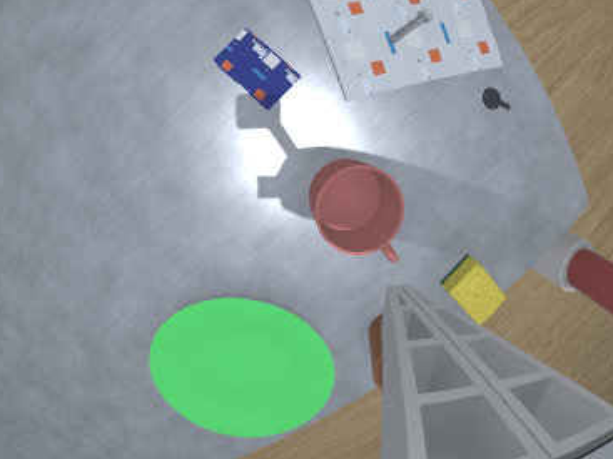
| more distant of the sponge at (473, 289) / the bolt at (411, 25) | sponge |
| the key at (493, 99) camera depth (inches) | 14.0 |
| distance from camera to the mug at (356, 207) (inches) | 15.0 |
| camera depth of the point at (289, 227) (inches) | 15.2 |
| depth reading for the card at (256, 69) (inches) | 13.1 |
